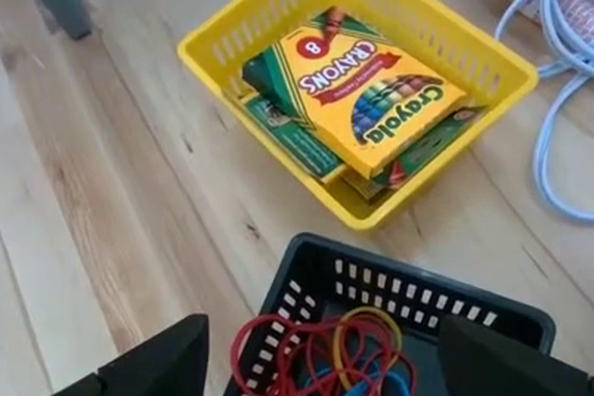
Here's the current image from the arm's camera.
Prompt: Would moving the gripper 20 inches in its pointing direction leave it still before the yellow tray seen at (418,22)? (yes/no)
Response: no

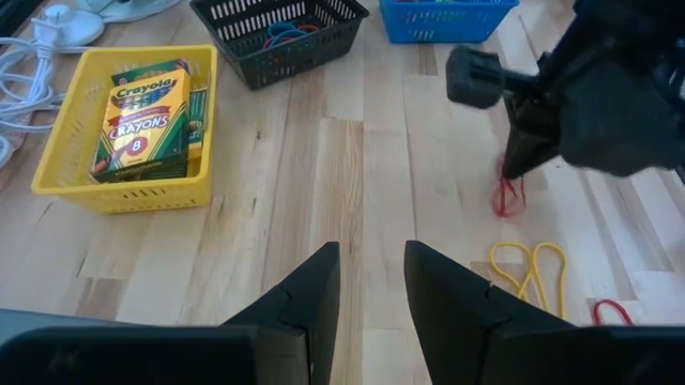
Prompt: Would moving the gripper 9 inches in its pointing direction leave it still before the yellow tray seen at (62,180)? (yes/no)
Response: no

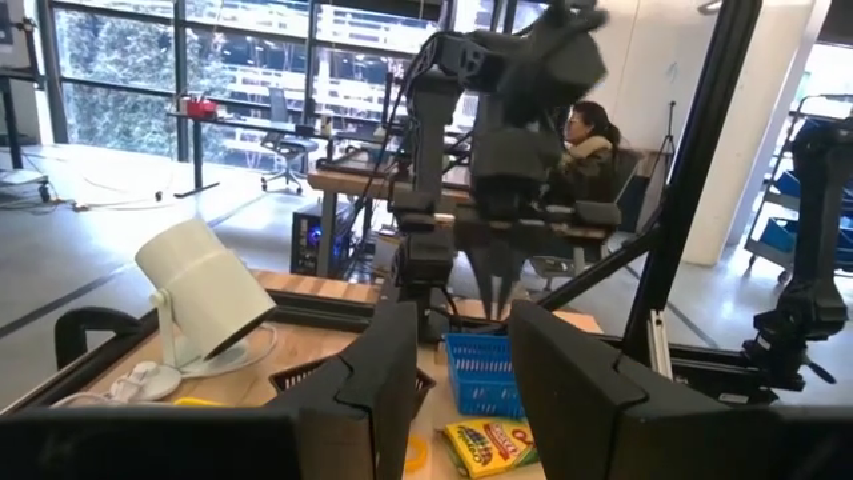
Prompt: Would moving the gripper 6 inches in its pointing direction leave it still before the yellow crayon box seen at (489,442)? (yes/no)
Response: yes

